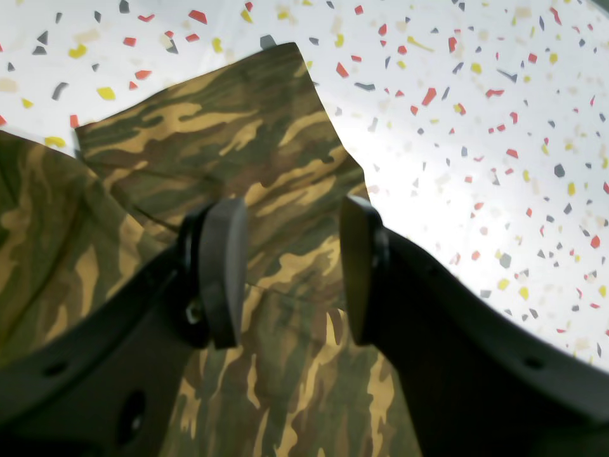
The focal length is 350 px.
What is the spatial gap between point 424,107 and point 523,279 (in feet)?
0.612

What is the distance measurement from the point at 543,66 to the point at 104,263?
446 millimetres

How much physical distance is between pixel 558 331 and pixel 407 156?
221 mm

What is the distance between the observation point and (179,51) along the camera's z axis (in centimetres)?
26.6

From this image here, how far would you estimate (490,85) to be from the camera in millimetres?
349

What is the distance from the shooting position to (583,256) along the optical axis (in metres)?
0.355

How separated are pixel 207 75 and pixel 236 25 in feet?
0.169

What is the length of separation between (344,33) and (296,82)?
0.220ft

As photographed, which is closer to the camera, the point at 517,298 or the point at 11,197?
the point at 11,197

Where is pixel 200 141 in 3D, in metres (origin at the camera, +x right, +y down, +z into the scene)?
(-0.081, -0.068, 0.266)

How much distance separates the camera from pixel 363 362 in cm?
29.7

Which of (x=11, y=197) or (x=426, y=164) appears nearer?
(x=11, y=197)

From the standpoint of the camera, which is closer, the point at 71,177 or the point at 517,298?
the point at 71,177

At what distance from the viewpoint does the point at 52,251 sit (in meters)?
0.227

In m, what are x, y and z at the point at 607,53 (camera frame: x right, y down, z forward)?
(0.329, -0.190, 0.388)

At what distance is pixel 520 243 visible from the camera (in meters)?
0.340

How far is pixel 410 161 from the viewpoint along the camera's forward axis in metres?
0.323

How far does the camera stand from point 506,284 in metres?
0.331

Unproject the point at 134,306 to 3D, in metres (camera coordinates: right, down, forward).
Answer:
(-0.035, 0.016, 0.070)

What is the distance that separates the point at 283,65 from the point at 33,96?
186 mm

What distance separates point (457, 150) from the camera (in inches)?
13.26
